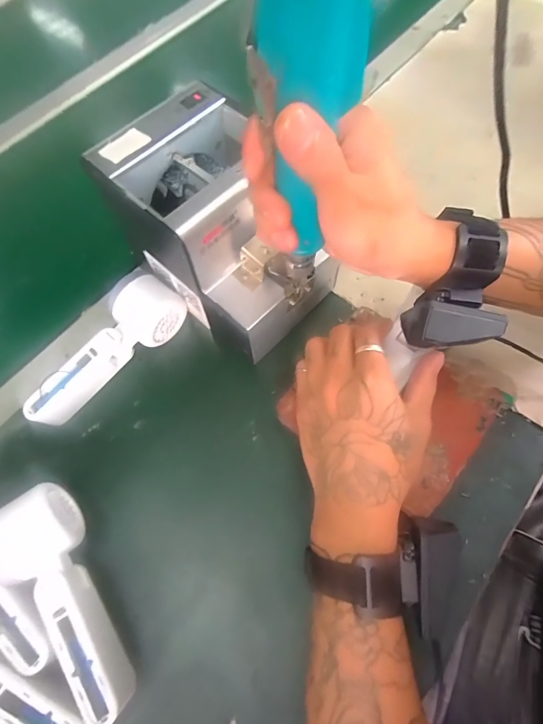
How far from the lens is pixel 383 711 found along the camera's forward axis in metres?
0.216

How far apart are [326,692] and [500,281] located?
0.282m

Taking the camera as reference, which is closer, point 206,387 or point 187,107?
point 187,107

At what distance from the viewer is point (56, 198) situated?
0.570 m

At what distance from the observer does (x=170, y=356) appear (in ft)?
1.320

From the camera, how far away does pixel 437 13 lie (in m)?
0.572

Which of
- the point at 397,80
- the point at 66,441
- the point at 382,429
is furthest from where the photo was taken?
the point at 397,80

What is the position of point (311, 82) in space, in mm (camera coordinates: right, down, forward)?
(17, -122, 166)

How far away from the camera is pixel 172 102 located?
30.8cm

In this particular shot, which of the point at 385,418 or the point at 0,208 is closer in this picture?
the point at 385,418

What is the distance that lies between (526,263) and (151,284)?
29.6cm

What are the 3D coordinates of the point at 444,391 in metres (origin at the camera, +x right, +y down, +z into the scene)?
(0.143, 0.025, 0.316)

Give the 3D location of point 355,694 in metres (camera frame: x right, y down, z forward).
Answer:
(0.048, 0.190, 0.219)

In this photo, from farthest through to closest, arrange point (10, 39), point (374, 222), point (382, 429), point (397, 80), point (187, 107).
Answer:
point (10, 39), point (397, 80), point (187, 107), point (382, 429), point (374, 222)

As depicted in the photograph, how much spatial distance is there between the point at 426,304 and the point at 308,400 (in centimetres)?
10.6

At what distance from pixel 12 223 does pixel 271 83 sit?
55.1 cm

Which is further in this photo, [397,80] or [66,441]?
[397,80]

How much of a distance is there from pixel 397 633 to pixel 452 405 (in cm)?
16.8

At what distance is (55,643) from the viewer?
0.856 feet

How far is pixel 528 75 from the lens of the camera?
1.745 ft

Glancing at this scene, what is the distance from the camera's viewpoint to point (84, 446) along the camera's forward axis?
0.362m

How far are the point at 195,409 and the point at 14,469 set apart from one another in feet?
0.587

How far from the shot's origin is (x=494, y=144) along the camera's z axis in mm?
475
